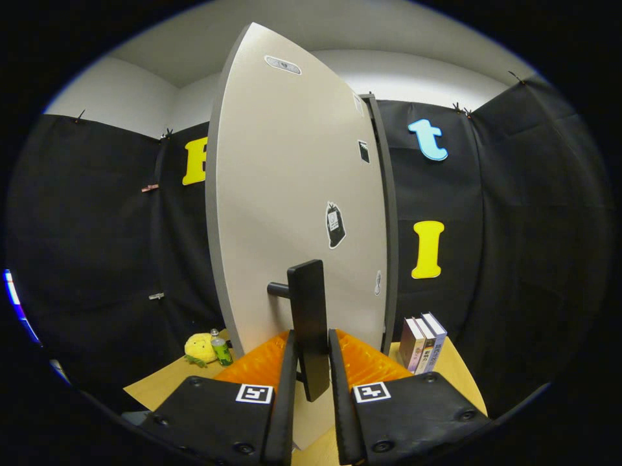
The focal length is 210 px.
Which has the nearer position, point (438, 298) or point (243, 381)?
point (243, 381)

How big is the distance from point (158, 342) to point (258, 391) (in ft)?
3.966

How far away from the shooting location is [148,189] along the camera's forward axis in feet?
2.815

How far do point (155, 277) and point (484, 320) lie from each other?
5.689 feet

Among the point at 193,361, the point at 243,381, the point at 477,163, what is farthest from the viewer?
the point at 477,163

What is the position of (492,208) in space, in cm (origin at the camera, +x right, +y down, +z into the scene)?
(87.3, -14.8, 73.7)

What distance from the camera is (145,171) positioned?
33.04 inches

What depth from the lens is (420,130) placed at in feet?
2.711

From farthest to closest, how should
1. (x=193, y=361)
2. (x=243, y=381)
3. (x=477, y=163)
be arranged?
(x=477, y=163), (x=193, y=361), (x=243, y=381)

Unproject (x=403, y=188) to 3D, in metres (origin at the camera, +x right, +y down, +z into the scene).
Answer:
(0.415, -0.235, 0.870)

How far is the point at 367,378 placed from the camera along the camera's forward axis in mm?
75

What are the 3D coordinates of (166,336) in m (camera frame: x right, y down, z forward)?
(-0.794, 0.638, 0.822)

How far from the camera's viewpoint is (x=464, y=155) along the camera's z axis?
2.554 ft

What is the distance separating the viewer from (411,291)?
883 mm

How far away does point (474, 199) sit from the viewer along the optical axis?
78.3 cm

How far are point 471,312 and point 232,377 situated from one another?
3.914 feet

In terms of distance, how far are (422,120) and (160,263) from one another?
1.568m

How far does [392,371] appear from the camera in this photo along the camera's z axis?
7.8cm

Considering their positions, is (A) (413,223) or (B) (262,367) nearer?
(B) (262,367)

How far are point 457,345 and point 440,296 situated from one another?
0.418 metres

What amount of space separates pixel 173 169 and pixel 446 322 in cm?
169.3

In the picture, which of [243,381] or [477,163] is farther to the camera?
[477,163]

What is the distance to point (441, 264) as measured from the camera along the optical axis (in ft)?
2.779
